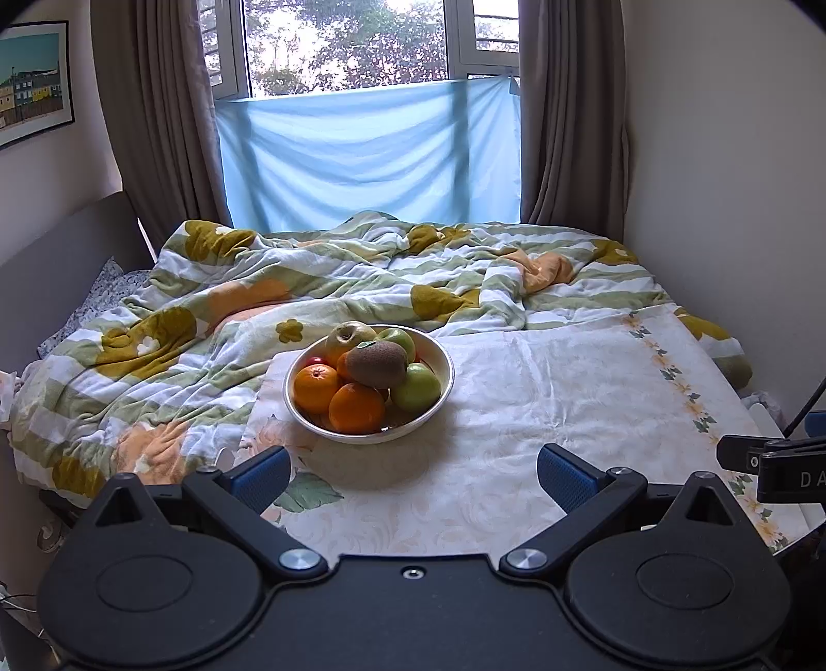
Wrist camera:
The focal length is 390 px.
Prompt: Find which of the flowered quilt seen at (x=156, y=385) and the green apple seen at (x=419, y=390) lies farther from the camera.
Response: The flowered quilt is the more distant one.

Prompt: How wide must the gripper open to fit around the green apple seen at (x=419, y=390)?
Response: 0.039 m

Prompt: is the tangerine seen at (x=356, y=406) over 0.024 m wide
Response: yes

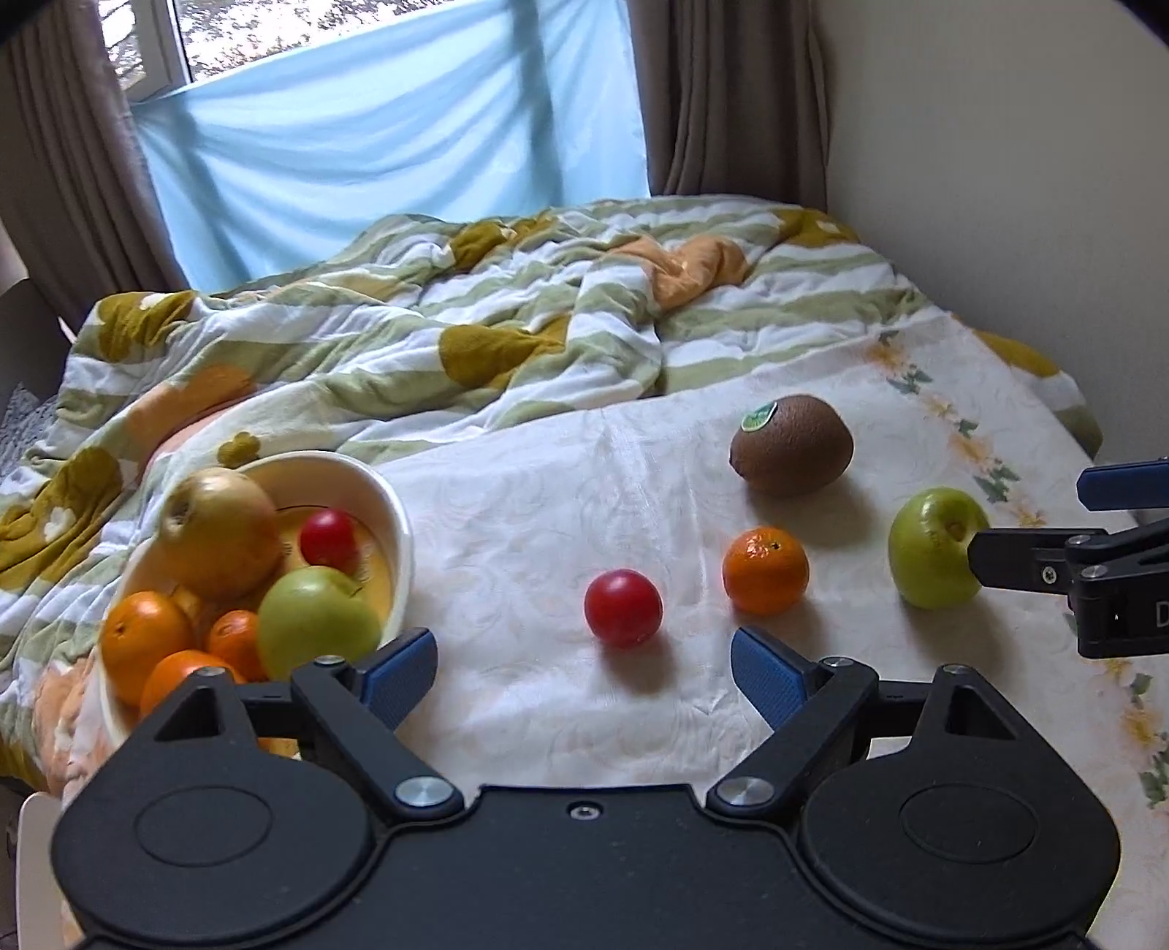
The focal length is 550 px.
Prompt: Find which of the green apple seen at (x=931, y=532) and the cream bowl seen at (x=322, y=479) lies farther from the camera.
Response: The cream bowl is the more distant one.

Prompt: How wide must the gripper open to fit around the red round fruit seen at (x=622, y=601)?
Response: 0.031 m

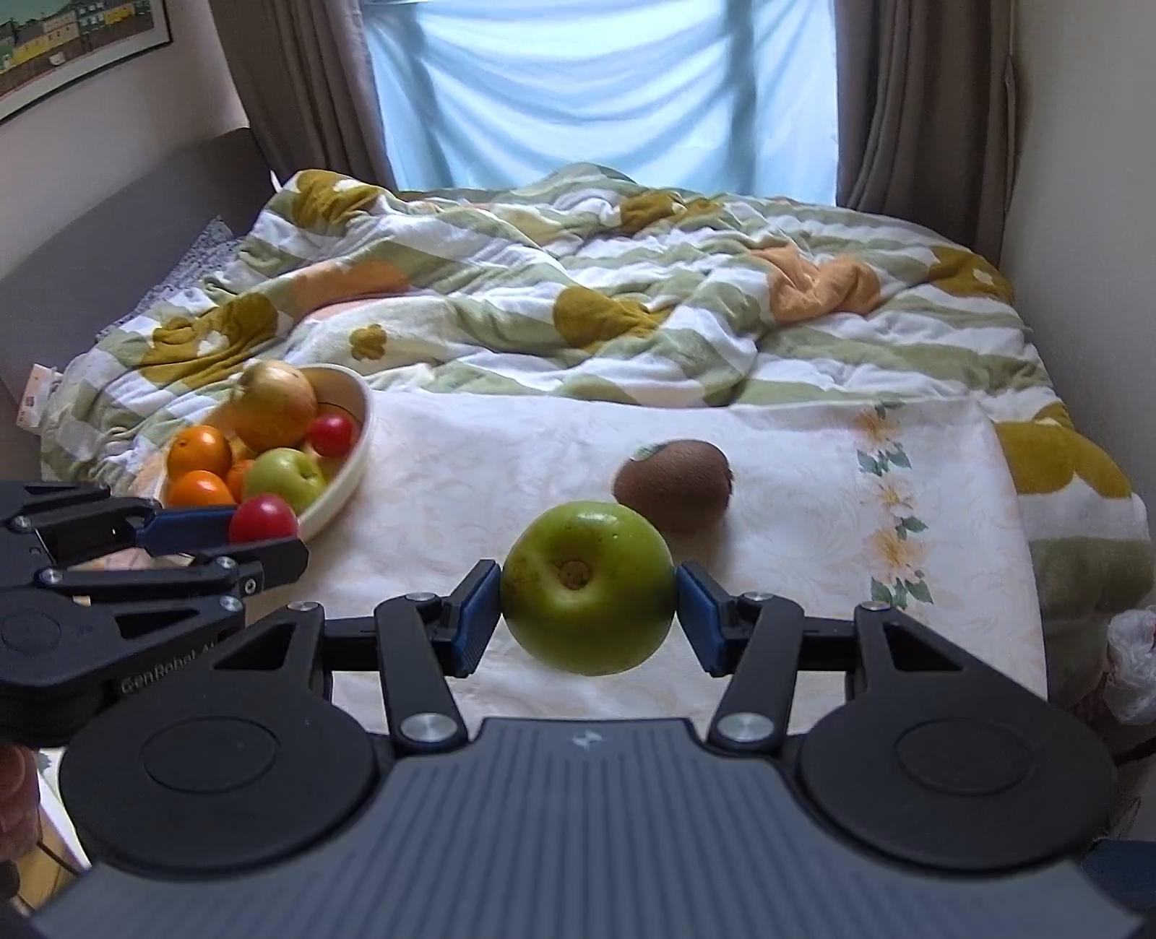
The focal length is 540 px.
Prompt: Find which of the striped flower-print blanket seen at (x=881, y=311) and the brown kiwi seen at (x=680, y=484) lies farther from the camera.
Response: The striped flower-print blanket is the more distant one.

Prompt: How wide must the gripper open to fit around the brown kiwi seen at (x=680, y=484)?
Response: 0.063 m

